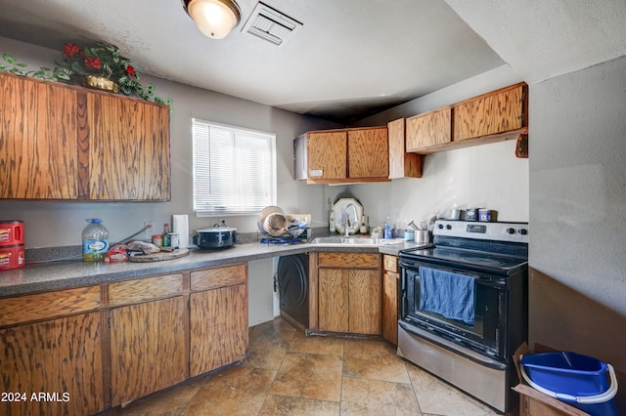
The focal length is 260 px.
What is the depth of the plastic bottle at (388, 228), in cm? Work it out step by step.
Endpoints: (389, 216), (388, 239)
Real span ≈ 27.0 cm
Span in the image = √((389 − 388)² + (239 − 216)²) = 23 px
Distance from the camera = focal length × real span ÷ span in the image = 260 × 27.0 ÷ 23 = 305.2 cm
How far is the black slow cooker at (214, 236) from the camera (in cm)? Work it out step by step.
Endpoints: (193, 237), (236, 236)
Real span ≈ 38.2 cm
Span in the image = √((236 − 193)² + (237 − 236)²) = 43 px
Distance from the camera = focal length × real span ÷ span in the image = 260 × 38.2 ÷ 43 = 231.0 cm
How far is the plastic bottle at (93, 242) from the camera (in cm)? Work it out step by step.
Endpoints: (94, 218), (96, 261)
Real span ≈ 32.6 cm
Span in the image = √((96 − 94)² + (261 − 218)²) = 43 px
Distance from the camera = focal length × real span ÷ span in the image = 260 × 32.6 ÷ 43 = 197.1 cm
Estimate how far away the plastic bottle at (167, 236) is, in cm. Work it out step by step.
Endpoints: (166, 222), (166, 246)
Real span ≈ 21.2 cm
Span in the image = 246 − 222 = 24 px
Distance from the camera = focal length × real span ÷ span in the image = 260 × 21.2 ÷ 24 = 229.7 cm
